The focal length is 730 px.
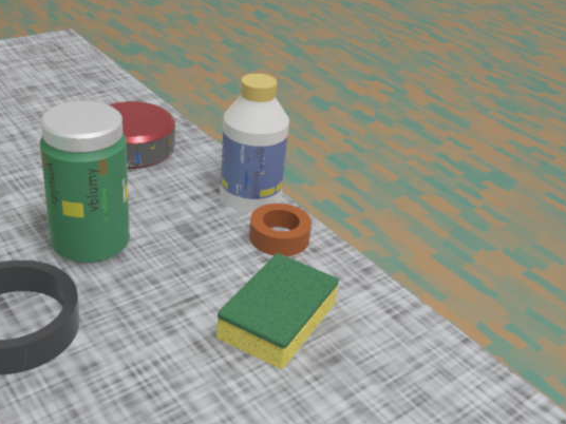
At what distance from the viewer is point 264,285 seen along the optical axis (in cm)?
53.7

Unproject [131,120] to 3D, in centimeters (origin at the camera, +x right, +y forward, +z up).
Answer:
(-14.9, 71.2, 9.0)

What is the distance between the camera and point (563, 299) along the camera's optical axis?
6.365ft

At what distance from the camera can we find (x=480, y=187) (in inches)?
93.86

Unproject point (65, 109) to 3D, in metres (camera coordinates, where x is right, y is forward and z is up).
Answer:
(-0.163, 0.544, 0.078)

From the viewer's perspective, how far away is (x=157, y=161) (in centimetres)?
70.9

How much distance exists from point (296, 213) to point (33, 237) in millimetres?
222

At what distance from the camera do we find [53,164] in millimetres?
527

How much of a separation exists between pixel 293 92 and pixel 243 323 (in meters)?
2.428

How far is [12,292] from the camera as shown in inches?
21.43

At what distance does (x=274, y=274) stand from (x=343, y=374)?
0.092 m

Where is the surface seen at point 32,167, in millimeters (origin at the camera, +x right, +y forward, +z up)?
(-240, 691, 43)

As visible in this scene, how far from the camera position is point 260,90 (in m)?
0.606

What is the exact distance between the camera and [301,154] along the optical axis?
2.460 metres

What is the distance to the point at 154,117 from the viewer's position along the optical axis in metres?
0.721

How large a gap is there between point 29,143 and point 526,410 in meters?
0.521

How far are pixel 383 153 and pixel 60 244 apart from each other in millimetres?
2030

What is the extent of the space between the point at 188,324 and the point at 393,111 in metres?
2.368
